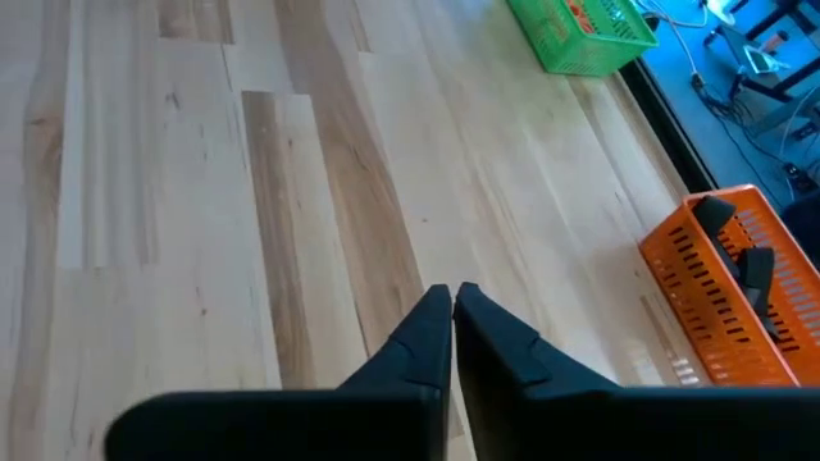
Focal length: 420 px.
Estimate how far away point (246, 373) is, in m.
0.193
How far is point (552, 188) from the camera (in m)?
0.337
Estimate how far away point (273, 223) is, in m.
0.232
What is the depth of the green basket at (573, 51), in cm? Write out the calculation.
Actual size ≈ 12.4 cm
Opposite edges: (529, 38), (655, 38)
Size in pixels = 655 - 529 = 126 px
Distance from the camera = focal length * actual size / size in pixels = 420 * 12.4 / 126 = 41.3 cm
